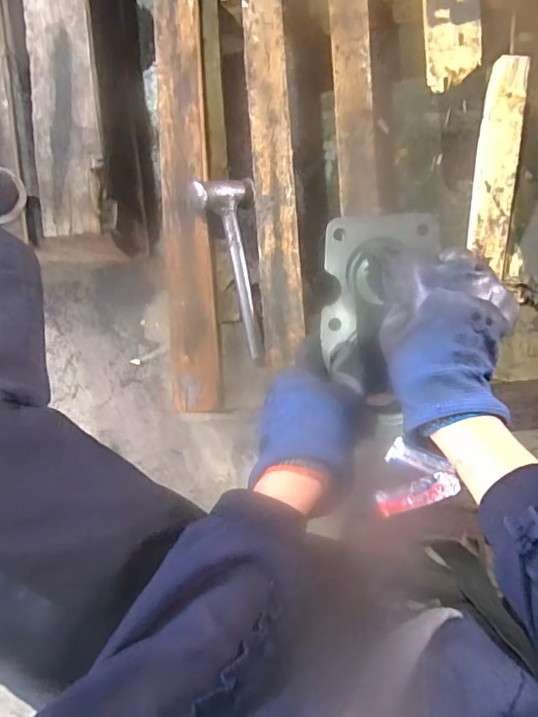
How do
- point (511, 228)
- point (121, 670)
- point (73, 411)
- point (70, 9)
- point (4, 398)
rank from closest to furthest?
point (121, 670) → point (4, 398) → point (511, 228) → point (70, 9) → point (73, 411)

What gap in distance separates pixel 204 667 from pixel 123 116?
68.7 cm

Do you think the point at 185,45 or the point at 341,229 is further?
the point at 185,45

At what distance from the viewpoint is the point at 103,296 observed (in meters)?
0.752

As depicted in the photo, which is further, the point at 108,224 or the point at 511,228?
the point at 108,224

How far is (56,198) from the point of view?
643mm

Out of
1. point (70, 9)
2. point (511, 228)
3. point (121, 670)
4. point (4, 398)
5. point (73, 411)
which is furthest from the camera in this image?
point (73, 411)

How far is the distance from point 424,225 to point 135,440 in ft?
1.609

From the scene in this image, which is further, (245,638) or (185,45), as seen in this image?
(185,45)

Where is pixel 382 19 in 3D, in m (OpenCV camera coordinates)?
(0.150, -0.445, 0.686)

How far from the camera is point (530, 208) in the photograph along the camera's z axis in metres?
0.586

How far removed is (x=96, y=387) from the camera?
761 millimetres

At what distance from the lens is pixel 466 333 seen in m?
0.369

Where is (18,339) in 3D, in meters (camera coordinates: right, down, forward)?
(-0.194, -0.015, 0.420)

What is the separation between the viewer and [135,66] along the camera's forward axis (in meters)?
0.759

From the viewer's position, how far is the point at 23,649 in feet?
1.059

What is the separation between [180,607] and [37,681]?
0.323ft

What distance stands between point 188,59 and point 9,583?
1.824ft

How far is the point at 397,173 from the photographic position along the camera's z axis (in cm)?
69.8

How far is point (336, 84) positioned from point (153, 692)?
59.0 centimetres

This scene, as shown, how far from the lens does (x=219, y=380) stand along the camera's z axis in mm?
602

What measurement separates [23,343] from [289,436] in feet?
0.724

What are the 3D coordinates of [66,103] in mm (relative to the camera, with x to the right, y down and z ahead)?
(-241, -305, 643)
